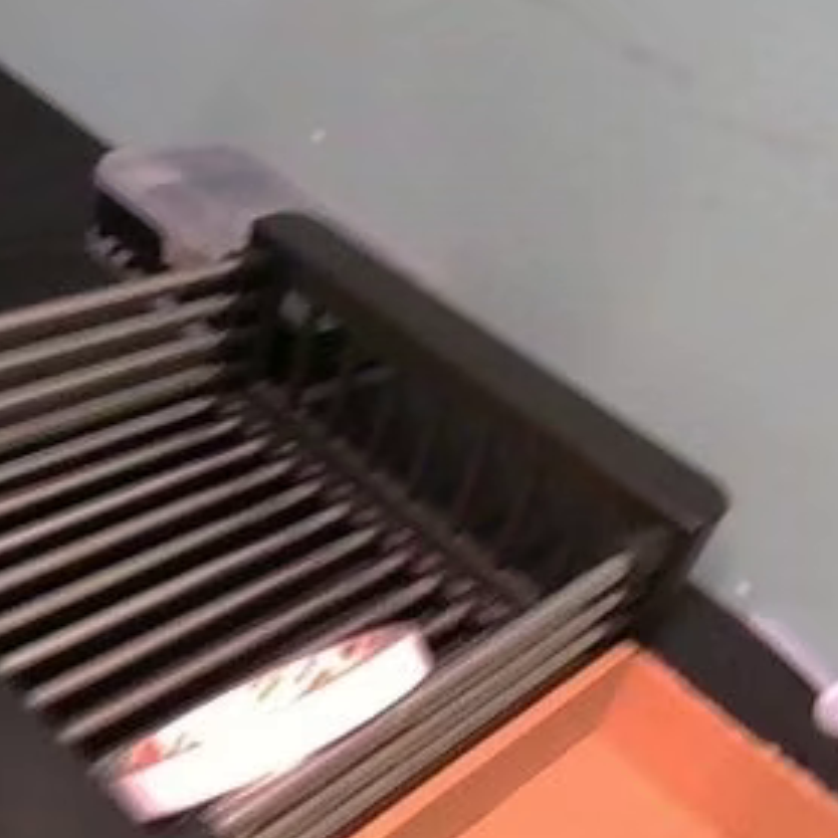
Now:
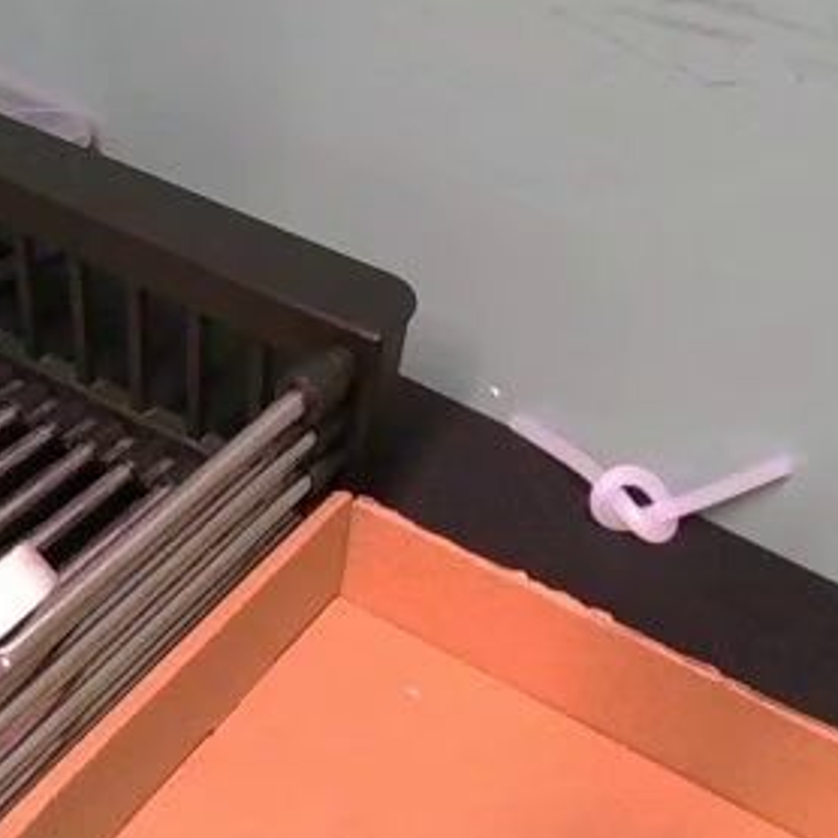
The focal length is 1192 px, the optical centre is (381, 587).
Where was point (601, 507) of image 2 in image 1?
[823, 713]
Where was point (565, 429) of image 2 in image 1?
[801, 635]
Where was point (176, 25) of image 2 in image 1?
[543, 225]
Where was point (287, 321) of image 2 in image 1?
[619, 495]
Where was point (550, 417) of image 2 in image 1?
[790, 621]
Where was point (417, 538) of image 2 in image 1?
[685, 699]
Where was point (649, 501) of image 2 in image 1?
out of view
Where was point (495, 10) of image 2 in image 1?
[837, 280]
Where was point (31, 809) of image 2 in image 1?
out of view
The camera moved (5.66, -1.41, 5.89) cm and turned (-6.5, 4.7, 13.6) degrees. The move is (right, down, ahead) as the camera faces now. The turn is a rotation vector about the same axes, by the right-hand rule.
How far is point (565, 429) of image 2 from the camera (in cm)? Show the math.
In image 1: (801, 635)
Lens distortion: small
With the camera's turn undone = (801, 635) rotated by (6.5, -4.7, -13.6) degrees = (681, 414)
Shift in x = 681 - 565 = 116 px
Pixels from centre = 681 - 381 = 300 px
Depth = (focal length · move right - pixels from centre · move ahead) / shift = (1192 · 5.66 - 300 · 5.89) / 116 = (6746.72 - 1767) / 116 = 4979.72 / 116 = 42.9 cm
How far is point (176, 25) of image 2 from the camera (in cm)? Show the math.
In image 1: (543, 225)
Lens distortion: small
With the camera's turn undone = (543, 225) rotated by (6.5, -4.7, -13.6) degrees = (341, 57)
Shift in x = 341 - 176 = 165 px
Pixels from centre = 341 - 381 = -40 px
Depth = (focal length · move right - pixels from centre · move ahead) / shift = (1192 · 5.66 - (-40) · 5.89) / 165 = (6746.72 - (-235.6)) / 165 = 6982.32 / 165 = 42.3 cm
